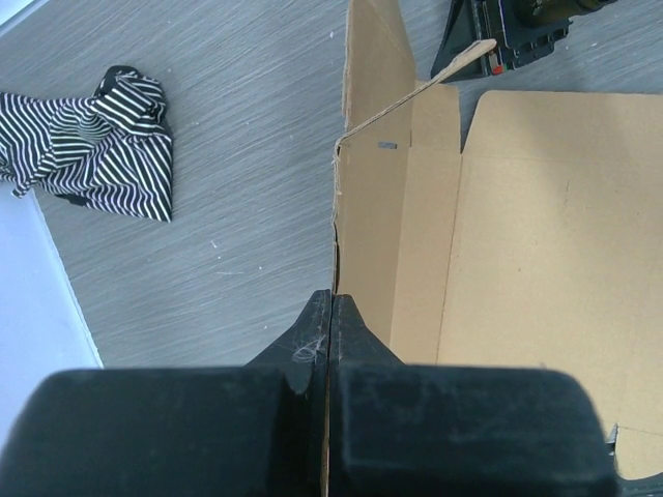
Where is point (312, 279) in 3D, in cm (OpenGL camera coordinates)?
(-2.2, -3.3, -46.9)

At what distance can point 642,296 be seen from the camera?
364 mm

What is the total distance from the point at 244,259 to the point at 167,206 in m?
0.12

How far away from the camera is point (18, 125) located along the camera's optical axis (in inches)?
20.39

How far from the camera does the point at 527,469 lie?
0.03 metres

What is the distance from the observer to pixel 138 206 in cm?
49.3

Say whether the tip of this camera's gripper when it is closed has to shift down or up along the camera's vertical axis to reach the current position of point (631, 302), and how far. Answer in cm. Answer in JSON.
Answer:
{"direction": "down", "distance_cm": 3.1}

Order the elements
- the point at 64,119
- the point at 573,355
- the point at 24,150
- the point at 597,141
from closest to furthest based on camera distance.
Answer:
the point at 597,141 → the point at 573,355 → the point at 64,119 → the point at 24,150

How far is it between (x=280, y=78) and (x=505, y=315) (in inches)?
13.50

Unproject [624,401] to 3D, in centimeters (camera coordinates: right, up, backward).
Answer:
(27.7, -14.3, -38.1)

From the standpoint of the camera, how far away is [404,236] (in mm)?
409

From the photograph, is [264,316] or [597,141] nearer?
[597,141]

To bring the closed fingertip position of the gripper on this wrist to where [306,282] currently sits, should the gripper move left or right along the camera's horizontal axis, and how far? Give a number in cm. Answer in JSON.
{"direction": "left", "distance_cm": 2.7}

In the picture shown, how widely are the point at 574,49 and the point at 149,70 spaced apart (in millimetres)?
459

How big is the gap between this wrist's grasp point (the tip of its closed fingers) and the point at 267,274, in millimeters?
343

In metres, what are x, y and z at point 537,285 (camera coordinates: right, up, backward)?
(0.196, -0.034, -0.387)

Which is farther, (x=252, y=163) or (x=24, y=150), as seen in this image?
(x=24, y=150)

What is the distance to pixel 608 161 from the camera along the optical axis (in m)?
0.36

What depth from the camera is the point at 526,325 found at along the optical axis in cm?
39.4

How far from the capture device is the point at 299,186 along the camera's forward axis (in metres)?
0.46

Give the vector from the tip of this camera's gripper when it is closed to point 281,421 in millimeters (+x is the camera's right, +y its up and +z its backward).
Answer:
(-3, -1, 107)

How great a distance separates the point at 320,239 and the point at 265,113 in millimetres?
155

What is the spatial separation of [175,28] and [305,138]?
8.14 inches

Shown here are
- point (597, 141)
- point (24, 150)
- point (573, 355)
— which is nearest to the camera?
point (597, 141)

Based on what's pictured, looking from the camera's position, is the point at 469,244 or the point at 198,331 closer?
the point at 469,244

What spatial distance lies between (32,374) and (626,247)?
71.1cm

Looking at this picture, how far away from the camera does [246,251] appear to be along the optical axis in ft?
1.60
